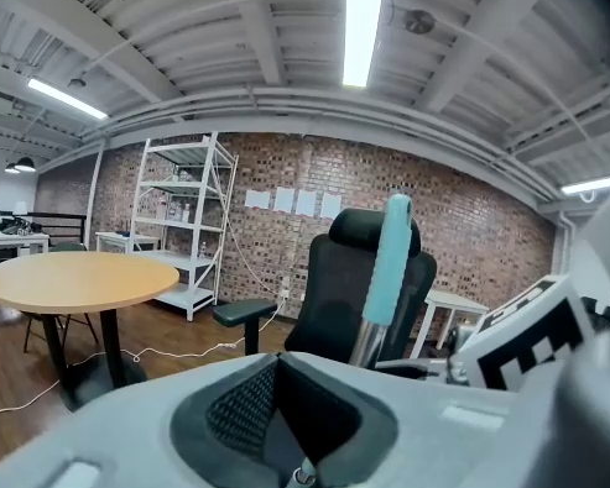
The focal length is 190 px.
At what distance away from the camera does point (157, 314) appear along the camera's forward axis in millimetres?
1589

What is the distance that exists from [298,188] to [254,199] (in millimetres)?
580

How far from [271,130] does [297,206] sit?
3.720 feet

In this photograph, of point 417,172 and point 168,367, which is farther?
point 417,172

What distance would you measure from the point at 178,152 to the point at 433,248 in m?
3.435

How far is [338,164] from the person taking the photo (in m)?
2.303

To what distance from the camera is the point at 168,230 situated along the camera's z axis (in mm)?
2340

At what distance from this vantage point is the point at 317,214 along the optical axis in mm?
2303

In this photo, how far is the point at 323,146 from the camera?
231.4 centimetres

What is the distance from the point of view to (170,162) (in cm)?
236.1

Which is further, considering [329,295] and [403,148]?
[403,148]

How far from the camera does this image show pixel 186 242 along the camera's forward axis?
7.654ft

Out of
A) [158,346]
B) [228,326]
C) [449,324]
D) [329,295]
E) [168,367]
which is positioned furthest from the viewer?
[449,324]

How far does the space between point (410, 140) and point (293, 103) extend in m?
1.583

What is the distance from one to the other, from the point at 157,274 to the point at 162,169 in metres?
2.543

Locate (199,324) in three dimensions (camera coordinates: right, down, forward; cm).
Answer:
(-111.4, 85.2, 168.1)

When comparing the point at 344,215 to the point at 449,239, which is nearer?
the point at 344,215

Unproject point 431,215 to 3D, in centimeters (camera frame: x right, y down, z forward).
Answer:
(167.1, -40.1, 230.6)

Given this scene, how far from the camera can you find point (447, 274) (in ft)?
7.568

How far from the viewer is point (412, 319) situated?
0.640m

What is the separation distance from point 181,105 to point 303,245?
2622mm

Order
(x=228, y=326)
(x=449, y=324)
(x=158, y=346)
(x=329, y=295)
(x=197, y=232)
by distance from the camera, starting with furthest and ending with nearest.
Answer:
(x=449, y=324) → (x=197, y=232) → (x=158, y=346) → (x=329, y=295) → (x=228, y=326)

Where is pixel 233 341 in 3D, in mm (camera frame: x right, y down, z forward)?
(-674, 936, 1550)
